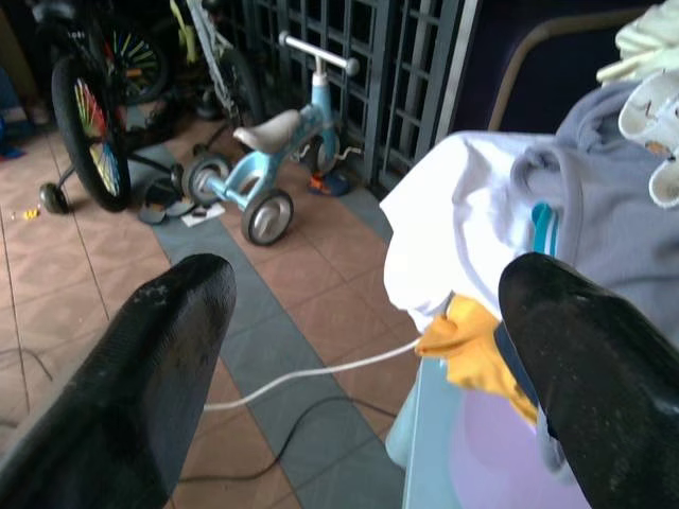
- Distance (the surface at column 239, row 232, the surface at column 286, row 35): 61.2 cm
- nearer the camera, the surface at column 239, row 232 or the surface at column 359, row 382: The surface at column 359, row 382
- range the surface at column 112, row 223 to the surface at column 386, row 44: 95.3 cm
